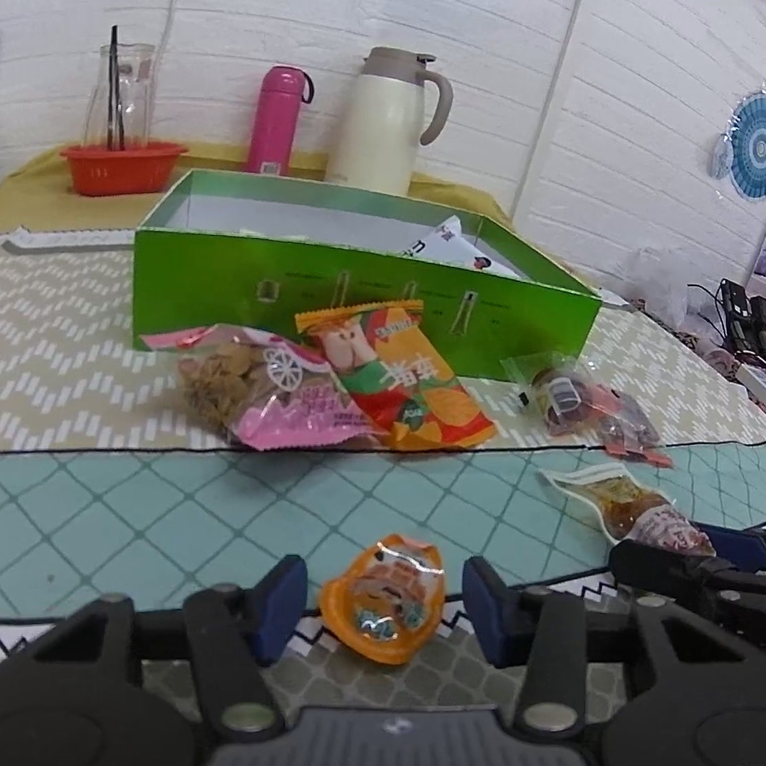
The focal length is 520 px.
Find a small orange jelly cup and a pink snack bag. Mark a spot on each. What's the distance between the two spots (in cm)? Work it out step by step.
Small orange jelly cup: pixel (385, 602), depth ≈ 15.2 cm
Pink snack bag: pixel (263, 394), depth ≈ 18.4 cm
Gap in the image plane ≈ 8.1 cm
Depth gap = 18.4 - 15.2 = 3.2 cm
Distance = √(gap in the image plane² + depth gap²) = √(8.1² + 3.2²) = 8.7 cm
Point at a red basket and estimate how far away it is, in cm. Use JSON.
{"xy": [124, 166], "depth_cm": 50.2}
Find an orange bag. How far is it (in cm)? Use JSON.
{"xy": [398, 380], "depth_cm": 24.4}
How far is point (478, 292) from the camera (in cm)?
28.2
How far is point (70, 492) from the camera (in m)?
0.167
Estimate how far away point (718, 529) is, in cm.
21.4
